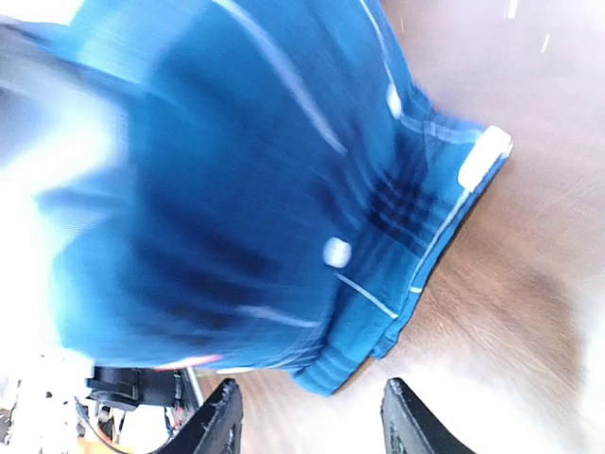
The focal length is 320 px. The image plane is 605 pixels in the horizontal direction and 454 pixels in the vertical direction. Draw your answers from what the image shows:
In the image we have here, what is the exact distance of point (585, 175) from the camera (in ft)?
0.419

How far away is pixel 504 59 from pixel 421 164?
0.108m

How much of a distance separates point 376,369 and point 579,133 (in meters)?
0.198

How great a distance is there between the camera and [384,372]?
0.195 metres

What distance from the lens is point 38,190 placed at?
60mm

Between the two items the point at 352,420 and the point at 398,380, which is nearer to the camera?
the point at 398,380

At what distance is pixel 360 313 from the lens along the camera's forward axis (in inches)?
8.29

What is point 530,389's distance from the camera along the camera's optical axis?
121mm

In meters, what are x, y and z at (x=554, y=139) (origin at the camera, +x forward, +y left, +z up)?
(0.146, -0.146, 0.051)

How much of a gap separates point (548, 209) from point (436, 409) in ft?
0.431

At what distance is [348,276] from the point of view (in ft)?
0.712

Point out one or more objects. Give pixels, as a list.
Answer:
- blurred shirt (236, 189)

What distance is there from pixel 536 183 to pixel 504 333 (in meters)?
0.086

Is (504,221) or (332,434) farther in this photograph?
(332,434)

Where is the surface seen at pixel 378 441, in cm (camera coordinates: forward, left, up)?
(17.6, -4.7, -14.4)

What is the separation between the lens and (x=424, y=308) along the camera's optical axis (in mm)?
188

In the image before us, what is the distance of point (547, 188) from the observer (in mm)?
145
